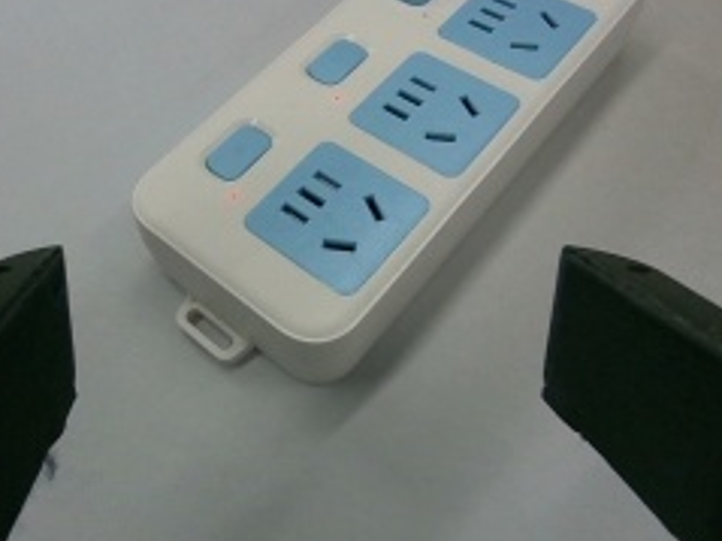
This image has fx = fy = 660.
the depth at the spot at pixel <336, 222>, in cm?
roughly 16.3 cm

Is the strip at pixel <397, 131> in excess of 40 cm from the lens?
no

If you measured from the camera, would the spot at pixel <599, 309> or the spot at pixel <560, 213> be closer?
the spot at pixel <599, 309>

Compare the spot at pixel <309, 252> with the spot at pixel <590, 158>: which one is closer to the camera?
the spot at pixel <309, 252>

Estimate the distance between the camera and the spot at pixel <155, 231>. In cm, please.
roughly 15.9 cm

Can you estimate how far the strip at pixel <397, 131> is from the spot at pixel <309, 252>, in cm?
roughly 4.4 cm

